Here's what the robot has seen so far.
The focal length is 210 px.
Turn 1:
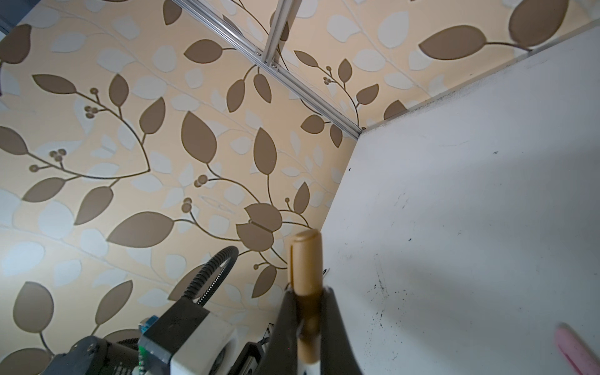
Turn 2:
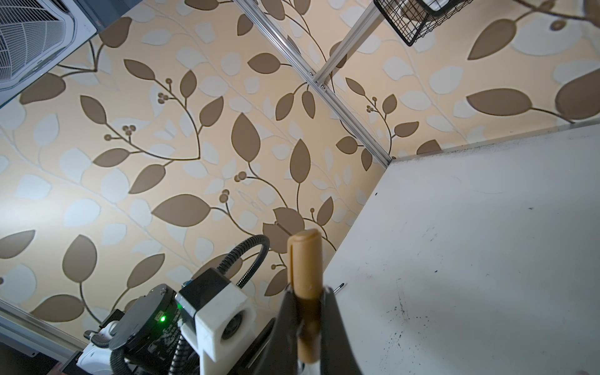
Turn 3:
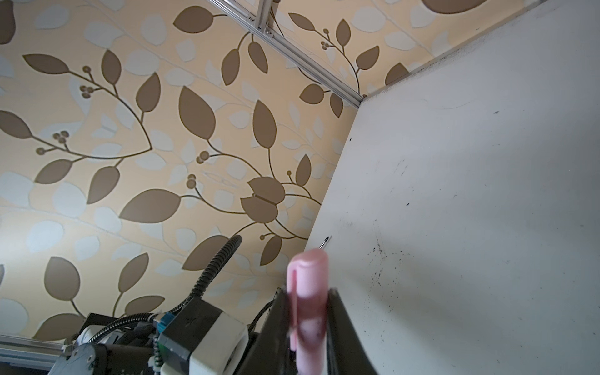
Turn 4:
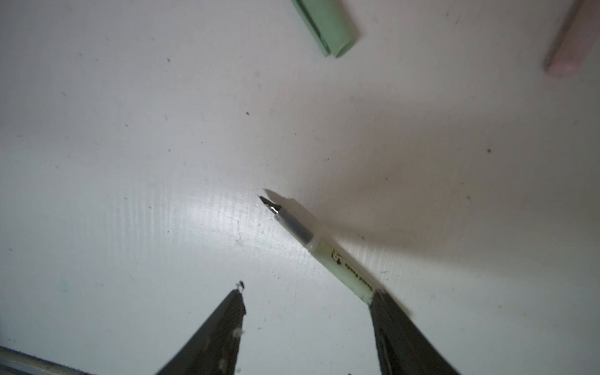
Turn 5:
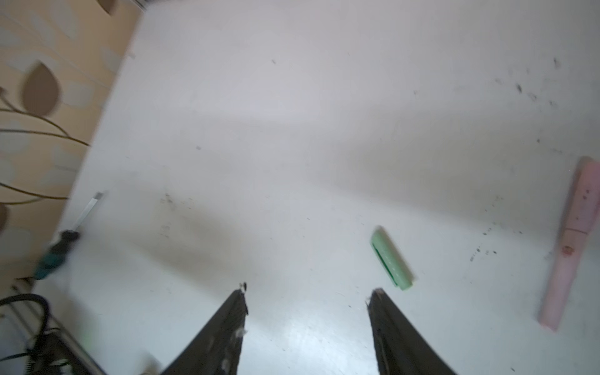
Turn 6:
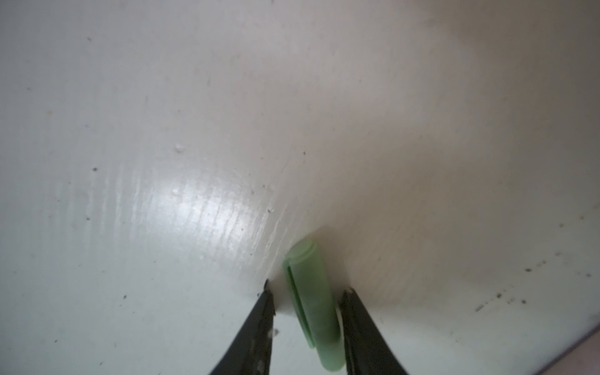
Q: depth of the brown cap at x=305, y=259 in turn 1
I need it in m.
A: 0.083
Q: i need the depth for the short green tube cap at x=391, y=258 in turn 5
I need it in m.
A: 0.217
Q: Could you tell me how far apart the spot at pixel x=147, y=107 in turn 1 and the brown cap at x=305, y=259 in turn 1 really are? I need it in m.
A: 0.747
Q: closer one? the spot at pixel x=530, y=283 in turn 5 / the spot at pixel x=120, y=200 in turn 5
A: spot at pixel x=530, y=283 in turn 5
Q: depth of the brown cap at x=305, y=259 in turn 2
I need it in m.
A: 0.082
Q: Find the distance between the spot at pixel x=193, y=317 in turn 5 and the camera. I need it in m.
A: 0.299
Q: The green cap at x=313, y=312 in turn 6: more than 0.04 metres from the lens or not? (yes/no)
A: Yes
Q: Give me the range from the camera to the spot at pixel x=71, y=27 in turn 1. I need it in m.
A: 0.559
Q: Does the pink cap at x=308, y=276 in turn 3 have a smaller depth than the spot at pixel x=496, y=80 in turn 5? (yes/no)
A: Yes
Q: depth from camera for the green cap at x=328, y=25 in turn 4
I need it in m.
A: 0.104
